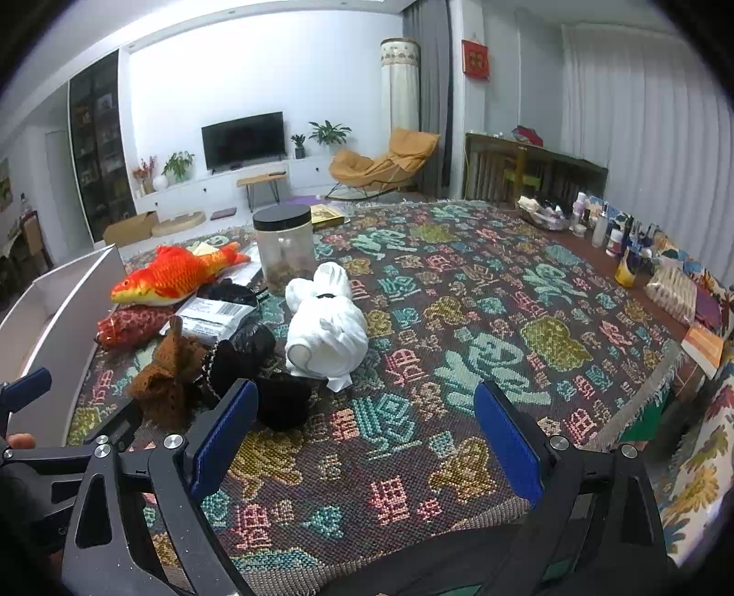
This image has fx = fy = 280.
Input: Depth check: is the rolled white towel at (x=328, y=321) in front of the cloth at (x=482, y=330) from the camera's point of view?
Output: yes
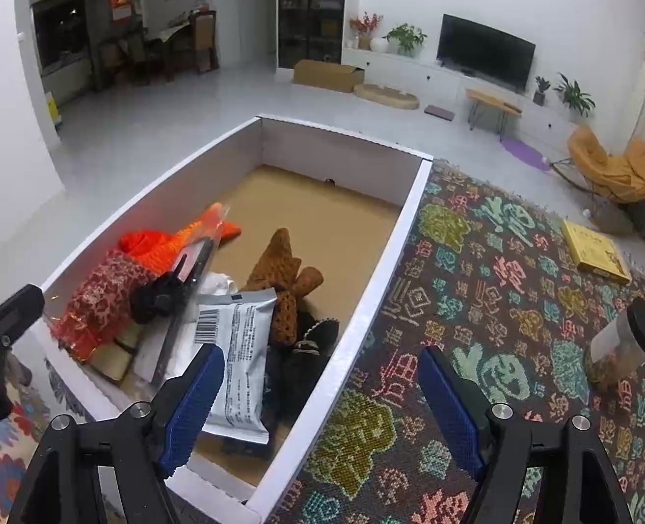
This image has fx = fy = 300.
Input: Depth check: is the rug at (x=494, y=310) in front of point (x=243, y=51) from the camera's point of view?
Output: yes
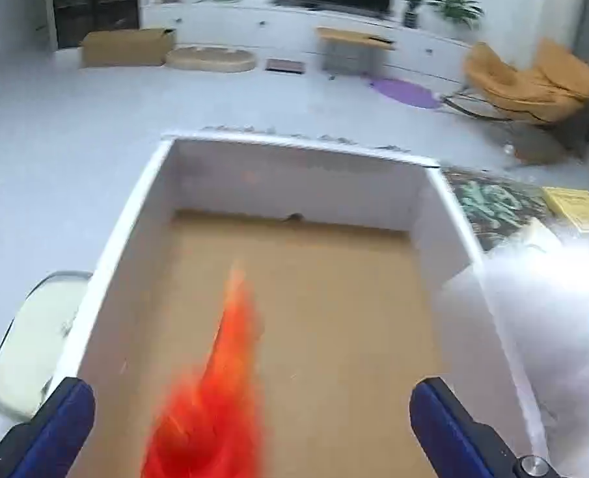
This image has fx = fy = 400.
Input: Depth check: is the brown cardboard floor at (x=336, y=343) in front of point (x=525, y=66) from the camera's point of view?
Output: yes
